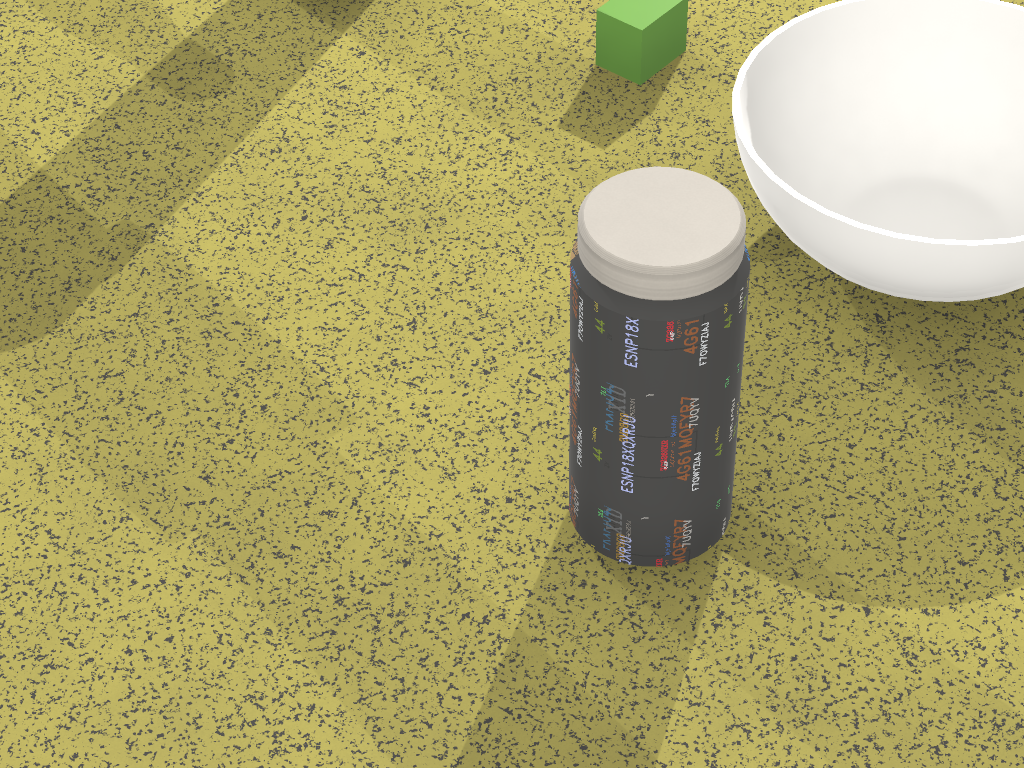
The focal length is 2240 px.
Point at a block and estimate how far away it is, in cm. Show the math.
Location: (640, 36)
Endpoints: (596, 42), (685, 42)
Apparent span = 685 - 596 = 89 px
Actual span ≈ 4.4 cm
Depth = focal length * actual span / apparent span = 2240 * 4.4 / 89 = 110.7 cm
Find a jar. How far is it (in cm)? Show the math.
Location: (656, 364)
Endpoints: (570, 366), (741, 367)
Apparent span = sqrt((741 - 570)^2 + (367 - 366)^2) = 171 px
Actual span ≈ 5.9 cm
Depth = focal length * actual span / apparent span = 2240 * 5.9 / 171 = 77.3 cm
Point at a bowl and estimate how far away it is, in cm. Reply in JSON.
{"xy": [894, 142], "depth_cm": 100.1}
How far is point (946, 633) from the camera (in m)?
0.809
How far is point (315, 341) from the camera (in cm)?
92.7
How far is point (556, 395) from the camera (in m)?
0.901
